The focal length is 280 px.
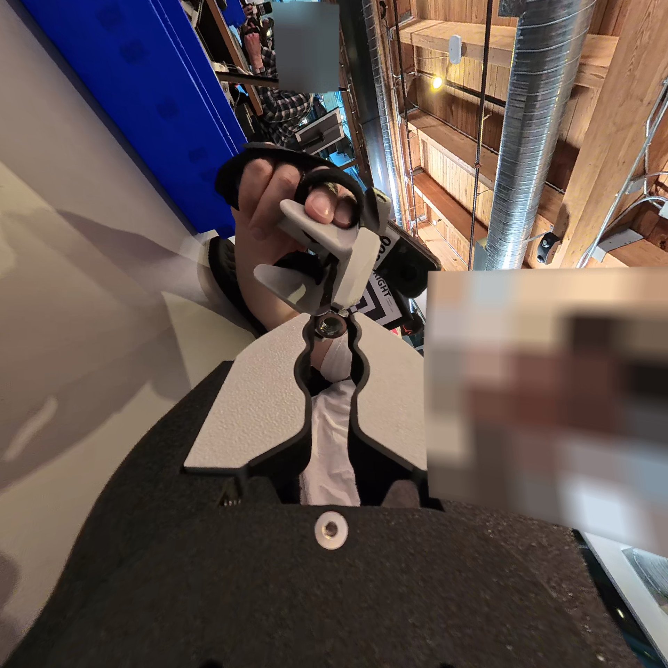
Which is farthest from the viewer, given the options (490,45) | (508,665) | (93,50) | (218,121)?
(490,45)

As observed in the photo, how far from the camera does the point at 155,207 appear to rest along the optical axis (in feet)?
1.068

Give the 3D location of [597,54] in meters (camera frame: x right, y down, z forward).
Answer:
(1.983, -2.103, 2.108)

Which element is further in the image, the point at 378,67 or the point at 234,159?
the point at 378,67

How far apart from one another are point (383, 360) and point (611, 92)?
3.082 meters

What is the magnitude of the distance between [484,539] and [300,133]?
84.63 inches

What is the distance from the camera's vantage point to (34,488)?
133 mm

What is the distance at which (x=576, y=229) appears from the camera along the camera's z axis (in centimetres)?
265.7

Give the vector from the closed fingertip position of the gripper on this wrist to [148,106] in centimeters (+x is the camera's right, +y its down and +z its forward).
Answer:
(-19.7, -23.5, 15.6)

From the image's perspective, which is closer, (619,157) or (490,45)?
(619,157)

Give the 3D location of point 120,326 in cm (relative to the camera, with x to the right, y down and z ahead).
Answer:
(-16.3, -0.5, 21.5)

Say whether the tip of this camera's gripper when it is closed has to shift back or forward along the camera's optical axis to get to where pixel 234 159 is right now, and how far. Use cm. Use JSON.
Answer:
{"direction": "forward", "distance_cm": 4.2}

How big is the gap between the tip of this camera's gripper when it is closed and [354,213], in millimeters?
72

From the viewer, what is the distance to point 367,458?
0.071 meters

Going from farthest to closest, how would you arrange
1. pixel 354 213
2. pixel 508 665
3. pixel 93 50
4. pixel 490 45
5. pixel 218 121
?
pixel 490 45 > pixel 218 121 > pixel 93 50 > pixel 354 213 > pixel 508 665

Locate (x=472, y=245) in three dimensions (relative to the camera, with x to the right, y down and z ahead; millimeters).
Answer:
(2138, -1366, 4322)

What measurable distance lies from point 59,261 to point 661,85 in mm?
2955

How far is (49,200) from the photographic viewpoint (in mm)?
197

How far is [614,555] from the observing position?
10.163 feet

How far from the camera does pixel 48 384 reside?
0.154 meters

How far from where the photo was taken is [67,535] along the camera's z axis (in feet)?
0.452

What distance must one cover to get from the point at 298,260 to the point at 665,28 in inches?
110.38

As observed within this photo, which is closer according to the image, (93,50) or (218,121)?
(93,50)

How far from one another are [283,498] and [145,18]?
512 millimetres

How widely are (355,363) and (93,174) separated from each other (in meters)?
0.305

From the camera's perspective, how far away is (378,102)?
4.850 m

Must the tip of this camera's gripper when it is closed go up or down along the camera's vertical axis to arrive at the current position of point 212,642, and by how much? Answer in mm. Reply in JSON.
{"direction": "down", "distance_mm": 49}
